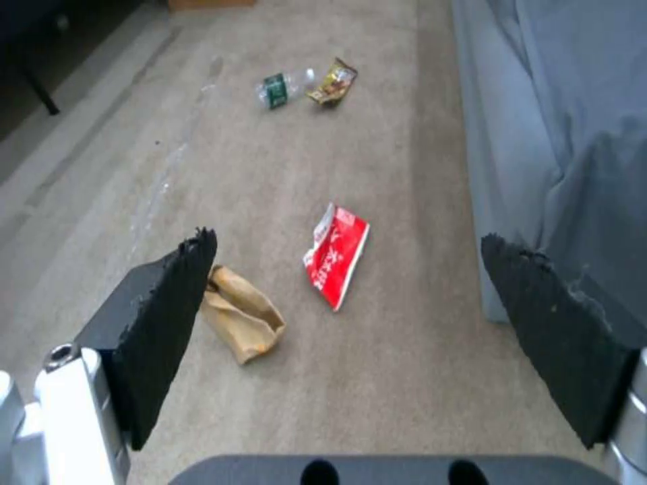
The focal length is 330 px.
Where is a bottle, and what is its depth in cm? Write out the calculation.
Position in the image: (282, 86)
Edge pixels: (258, 98), (314, 75)
Apparent size = √((314 − 258)² + (98 − 75)²) = 61 px
Physical size ≈ 17.7 cm
Distance from the camera = focal length × physical size ÷ apparent size = 330 × 17.7 ÷ 61 = 95.8 cm
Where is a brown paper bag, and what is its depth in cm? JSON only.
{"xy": [239, 312], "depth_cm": 55.4}
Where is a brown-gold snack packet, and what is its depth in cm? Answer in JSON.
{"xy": [333, 88], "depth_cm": 96.3}
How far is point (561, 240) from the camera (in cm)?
30.8
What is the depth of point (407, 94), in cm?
92.5
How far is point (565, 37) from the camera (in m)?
0.348
